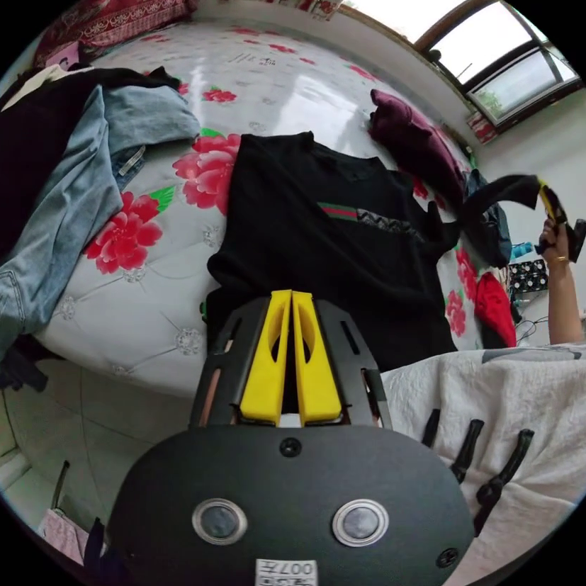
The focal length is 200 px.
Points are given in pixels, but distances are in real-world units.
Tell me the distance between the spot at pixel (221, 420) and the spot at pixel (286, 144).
approx 423 mm
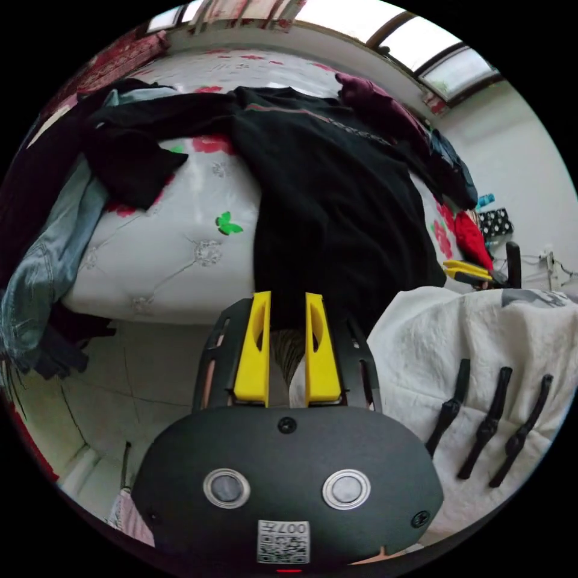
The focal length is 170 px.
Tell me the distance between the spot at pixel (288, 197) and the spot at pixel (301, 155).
approx 113 mm
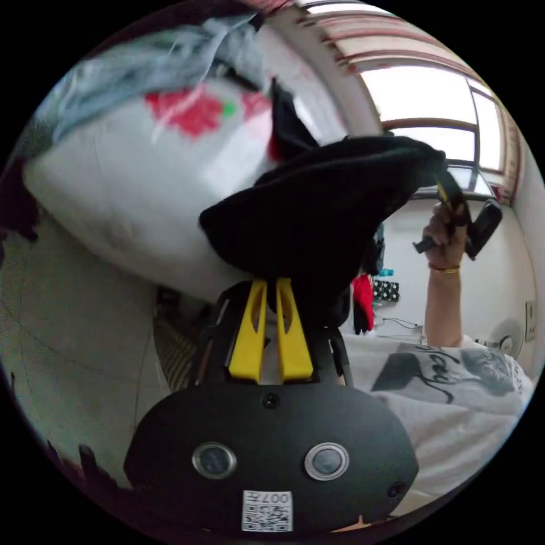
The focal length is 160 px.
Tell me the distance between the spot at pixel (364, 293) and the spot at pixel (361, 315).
approx 153 mm
